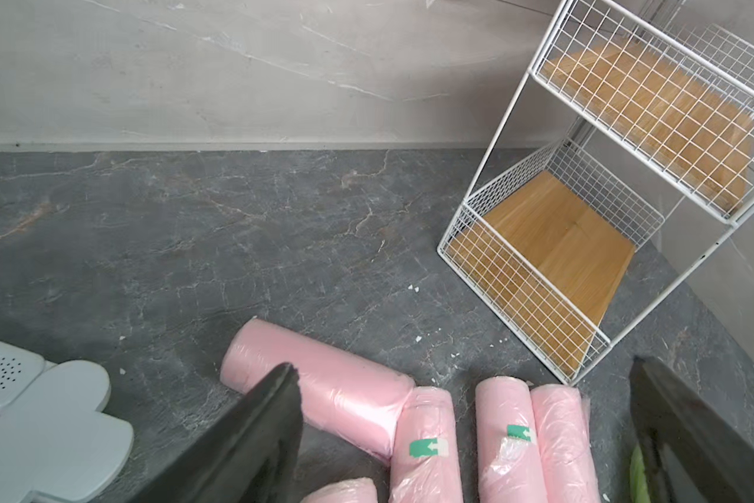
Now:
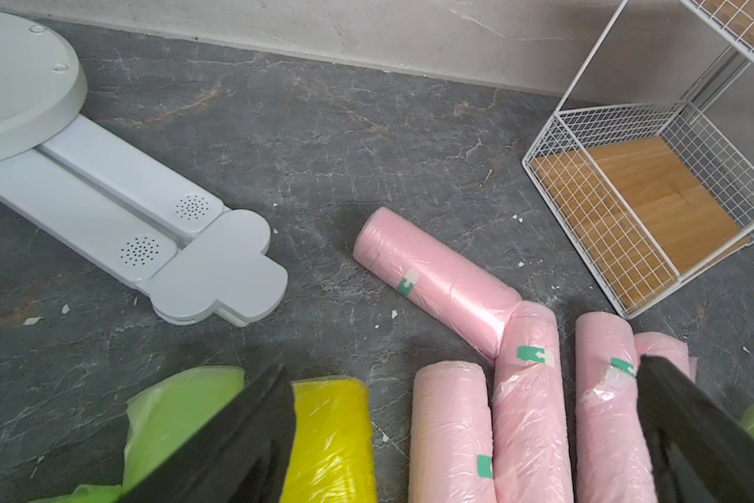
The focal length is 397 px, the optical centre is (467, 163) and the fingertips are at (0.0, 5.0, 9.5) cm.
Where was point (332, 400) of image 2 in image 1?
out of view
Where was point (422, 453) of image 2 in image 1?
out of view
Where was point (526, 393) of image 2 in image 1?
[419, 495]
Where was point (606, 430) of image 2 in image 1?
out of view
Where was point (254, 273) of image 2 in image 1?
[86, 439]
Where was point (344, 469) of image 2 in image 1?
out of view
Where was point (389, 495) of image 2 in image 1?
out of view
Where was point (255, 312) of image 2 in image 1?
[87, 490]
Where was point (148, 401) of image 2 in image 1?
out of view
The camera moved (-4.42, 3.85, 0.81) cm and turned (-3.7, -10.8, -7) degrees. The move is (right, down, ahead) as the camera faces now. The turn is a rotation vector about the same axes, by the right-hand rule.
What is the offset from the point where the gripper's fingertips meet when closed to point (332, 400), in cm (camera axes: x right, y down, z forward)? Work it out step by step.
Same point in image 1: out of view, so can't triangulate
Estimated depth ~ 21.3 cm
Right of the camera ~ -7.3 cm
Down from the camera ~ 11.9 cm
Offset = (right, down, depth) - fingertips = (-7.3, 11.9, 21.3) - (0.0, 5.0, 9.5) = (-7.3, 6.9, 11.8) cm
If I closed now, would that point be between the fingertips? no
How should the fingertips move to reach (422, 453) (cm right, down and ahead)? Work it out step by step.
Same point in image 1: out of view, so can't triangulate
Estimated depth ~ 22.8 cm
Right of the camera ~ -2.6 cm
Down from the camera ~ 15.6 cm
Offset = (right, down, depth) - fingertips = (-2.6, 15.6, 22.8) - (0.0, 5.0, 9.5) = (-2.6, 10.6, 13.3) cm
If I closed now, would that point be between the fingertips? no
